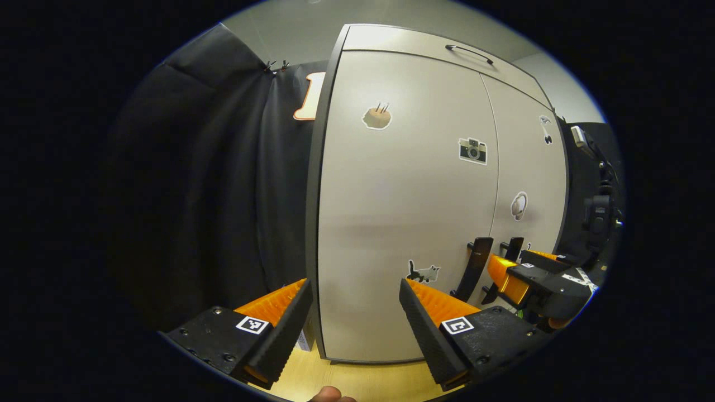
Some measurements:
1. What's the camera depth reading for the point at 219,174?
around 50.4 centimetres
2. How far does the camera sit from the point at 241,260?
around 59.6 centimetres
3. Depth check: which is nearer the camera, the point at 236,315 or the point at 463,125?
the point at 236,315
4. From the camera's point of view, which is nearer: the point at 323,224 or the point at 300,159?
the point at 323,224
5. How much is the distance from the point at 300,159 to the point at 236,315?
around 65.7 centimetres
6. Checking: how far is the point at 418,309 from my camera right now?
around 9.0 centimetres
